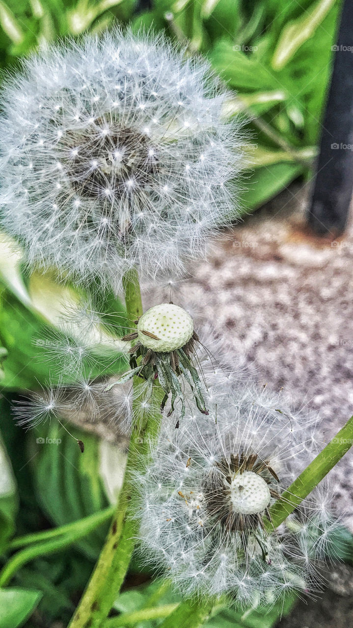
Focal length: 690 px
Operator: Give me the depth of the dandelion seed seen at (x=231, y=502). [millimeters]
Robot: It's roughly 126 millimeters from the lens.
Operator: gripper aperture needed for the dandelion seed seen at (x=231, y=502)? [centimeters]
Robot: Maybe 4 centimeters.
